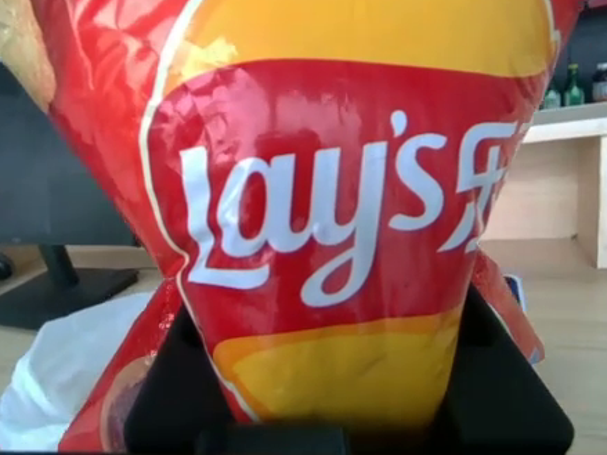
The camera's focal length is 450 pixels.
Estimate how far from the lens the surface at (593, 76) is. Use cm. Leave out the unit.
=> 160.1
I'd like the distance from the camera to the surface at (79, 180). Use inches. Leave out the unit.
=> 22.0
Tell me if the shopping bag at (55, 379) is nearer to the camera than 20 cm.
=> no
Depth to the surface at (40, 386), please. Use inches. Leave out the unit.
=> 13.3
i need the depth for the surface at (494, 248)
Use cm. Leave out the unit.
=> 58.1
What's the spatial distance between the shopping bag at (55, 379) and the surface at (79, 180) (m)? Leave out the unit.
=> 0.283
